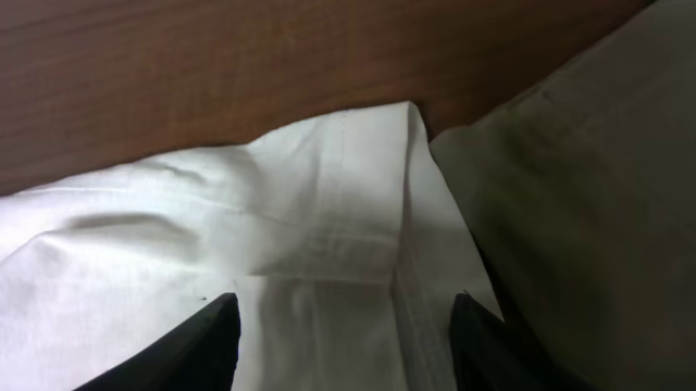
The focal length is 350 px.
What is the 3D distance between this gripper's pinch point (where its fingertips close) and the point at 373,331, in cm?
1.2

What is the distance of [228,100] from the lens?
138 mm

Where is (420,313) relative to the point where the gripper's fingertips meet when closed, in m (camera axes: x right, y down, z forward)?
(0.022, -0.001, 0.005)

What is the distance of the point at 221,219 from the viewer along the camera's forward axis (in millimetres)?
122

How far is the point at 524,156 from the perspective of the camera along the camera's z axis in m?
0.102

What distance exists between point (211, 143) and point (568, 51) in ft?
0.421

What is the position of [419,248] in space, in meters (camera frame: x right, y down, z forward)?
(0.022, 0.016, 0.105)

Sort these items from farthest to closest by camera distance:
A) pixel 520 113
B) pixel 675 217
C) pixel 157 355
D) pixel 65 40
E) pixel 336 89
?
pixel 65 40 → pixel 336 89 → pixel 520 113 → pixel 675 217 → pixel 157 355

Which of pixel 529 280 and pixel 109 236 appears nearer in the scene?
pixel 529 280

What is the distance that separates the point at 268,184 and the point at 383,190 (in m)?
0.041

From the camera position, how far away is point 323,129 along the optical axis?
11.9 centimetres

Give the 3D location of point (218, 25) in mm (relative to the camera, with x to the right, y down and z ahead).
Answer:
(-55, -73, 152)

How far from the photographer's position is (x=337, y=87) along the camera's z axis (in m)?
0.129

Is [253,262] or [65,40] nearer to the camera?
[253,262]

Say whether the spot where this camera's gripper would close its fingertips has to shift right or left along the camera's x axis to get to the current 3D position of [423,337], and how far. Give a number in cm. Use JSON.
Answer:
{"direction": "right", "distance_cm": 2.2}

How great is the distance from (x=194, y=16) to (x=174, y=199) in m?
0.087

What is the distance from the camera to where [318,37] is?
138 mm

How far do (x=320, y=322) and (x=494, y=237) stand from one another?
5.6cm

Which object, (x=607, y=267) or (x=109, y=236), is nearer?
(x=607, y=267)

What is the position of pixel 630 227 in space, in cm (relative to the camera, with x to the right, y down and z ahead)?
(7.3, 0.9, 8.9)

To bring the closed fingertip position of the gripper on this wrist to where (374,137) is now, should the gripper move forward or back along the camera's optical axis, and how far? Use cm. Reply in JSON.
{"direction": "forward", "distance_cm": 1.9}

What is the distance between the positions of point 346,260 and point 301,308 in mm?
20

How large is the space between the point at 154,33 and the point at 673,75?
192mm

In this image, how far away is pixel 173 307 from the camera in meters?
0.117

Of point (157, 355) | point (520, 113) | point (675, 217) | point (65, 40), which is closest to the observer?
point (157, 355)

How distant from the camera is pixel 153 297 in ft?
0.391

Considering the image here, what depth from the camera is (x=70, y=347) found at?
12.0 cm
